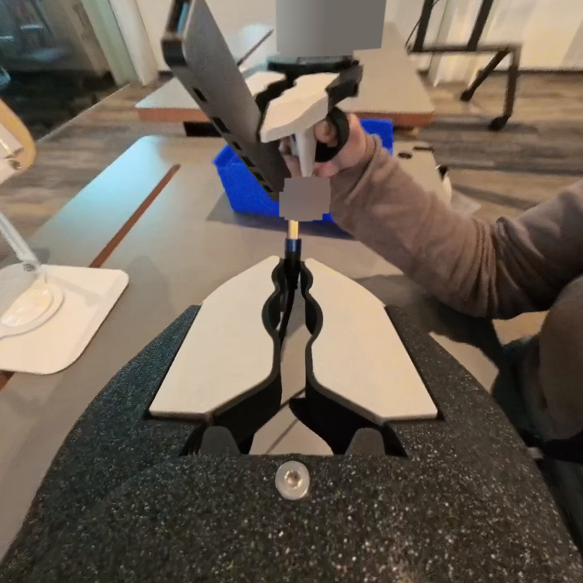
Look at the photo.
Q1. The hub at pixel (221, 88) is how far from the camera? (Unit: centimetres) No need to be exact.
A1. About 12 centimetres.

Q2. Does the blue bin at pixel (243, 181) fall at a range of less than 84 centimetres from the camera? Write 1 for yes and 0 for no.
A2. 1

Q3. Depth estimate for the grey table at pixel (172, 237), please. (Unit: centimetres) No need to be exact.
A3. About 51 centimetres.

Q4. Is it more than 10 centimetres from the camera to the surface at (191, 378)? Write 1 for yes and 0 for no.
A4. 0

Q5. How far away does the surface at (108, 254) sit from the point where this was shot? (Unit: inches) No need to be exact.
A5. About 19 inches.

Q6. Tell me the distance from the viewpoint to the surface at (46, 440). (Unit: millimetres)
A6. About 303 millimetres.

